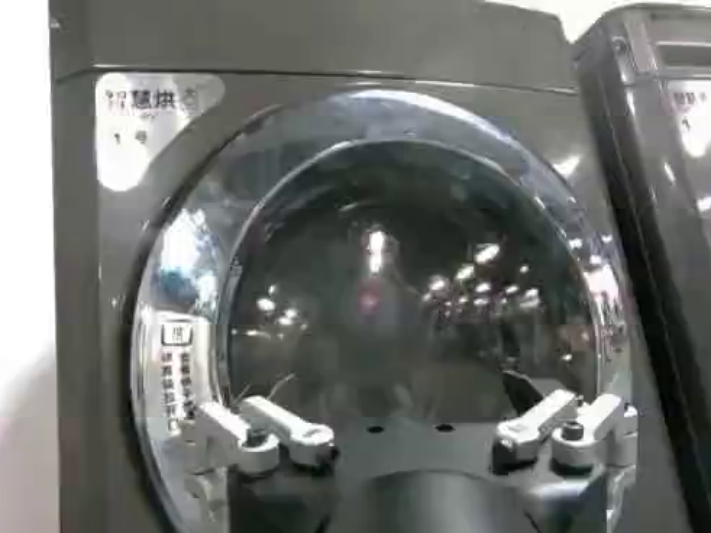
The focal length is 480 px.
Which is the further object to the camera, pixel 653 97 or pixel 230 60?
pixel 653 97

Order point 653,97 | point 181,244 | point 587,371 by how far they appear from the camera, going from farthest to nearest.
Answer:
point 653,97, point 587,371, point 181,244

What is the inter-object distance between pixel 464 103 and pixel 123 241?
0.408 meters

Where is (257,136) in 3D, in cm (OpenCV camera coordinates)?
(-9.3, -12.4, 46.4)

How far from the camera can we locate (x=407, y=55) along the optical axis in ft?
1.874

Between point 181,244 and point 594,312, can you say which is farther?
point 594,312

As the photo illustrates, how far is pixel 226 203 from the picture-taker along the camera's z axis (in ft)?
1.454

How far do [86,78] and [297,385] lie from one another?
14.14 inches

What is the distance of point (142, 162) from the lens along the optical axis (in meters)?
0.468

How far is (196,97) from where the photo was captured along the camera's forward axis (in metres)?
0.489

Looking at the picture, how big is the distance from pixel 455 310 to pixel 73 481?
1.285 ft

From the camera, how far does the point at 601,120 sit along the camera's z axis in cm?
72.4

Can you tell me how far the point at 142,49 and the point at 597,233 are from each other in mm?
538

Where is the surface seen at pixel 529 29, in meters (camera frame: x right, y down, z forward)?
(0.240, -0.327, 0.648)

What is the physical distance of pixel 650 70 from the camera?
706 mm

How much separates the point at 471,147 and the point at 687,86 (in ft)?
1.475

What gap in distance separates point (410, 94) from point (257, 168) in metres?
0.193

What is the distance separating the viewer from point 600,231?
0.610m

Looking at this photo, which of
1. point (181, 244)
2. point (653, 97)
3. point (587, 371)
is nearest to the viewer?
point (181, 244)

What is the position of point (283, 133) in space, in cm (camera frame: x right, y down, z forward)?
(-7.0, -12.9, 47.1)

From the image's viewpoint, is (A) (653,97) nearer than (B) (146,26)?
No

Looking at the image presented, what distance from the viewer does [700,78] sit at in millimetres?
723

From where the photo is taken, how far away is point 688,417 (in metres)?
0.604
